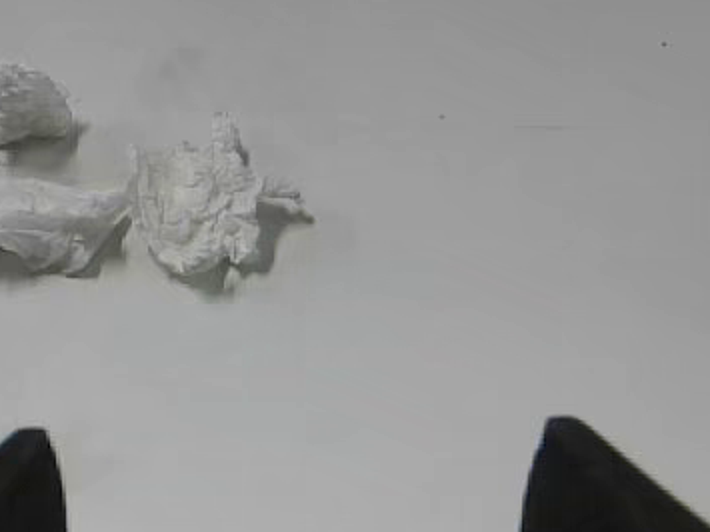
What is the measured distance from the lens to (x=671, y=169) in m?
0.452

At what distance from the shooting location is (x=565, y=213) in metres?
0.433

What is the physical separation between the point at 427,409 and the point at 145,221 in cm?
14.9

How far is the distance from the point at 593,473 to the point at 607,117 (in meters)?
0.392

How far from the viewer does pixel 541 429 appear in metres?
0.363

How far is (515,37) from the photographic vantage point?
0.510 m

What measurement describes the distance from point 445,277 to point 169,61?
0.190m

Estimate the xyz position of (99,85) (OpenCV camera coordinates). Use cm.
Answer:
(-12.6, -8.9, 48.1)

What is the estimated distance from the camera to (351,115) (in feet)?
1.546

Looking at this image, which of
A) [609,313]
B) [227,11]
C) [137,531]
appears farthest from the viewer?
[227,11]

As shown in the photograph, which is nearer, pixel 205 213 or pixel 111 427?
pixel 111 427

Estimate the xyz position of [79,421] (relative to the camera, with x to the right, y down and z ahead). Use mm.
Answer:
(-103, 58, 360)

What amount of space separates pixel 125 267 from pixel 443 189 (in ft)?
0.472

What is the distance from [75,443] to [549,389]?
0.178 meters

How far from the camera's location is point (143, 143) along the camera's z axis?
459 mm

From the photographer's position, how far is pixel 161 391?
36.9 centimetres

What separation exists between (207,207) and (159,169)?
0.032 metres

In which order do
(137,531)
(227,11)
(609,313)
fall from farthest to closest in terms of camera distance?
1. (227,11)
2. (609,313)
3. (137,531)

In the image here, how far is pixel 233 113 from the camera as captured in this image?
1.545ft

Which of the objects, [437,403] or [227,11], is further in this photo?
[227,11]

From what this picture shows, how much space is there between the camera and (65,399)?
366mm

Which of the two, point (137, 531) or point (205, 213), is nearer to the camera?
point (137, 531)

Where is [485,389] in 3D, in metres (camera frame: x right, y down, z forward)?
(0.049, 0.047, 0.374)
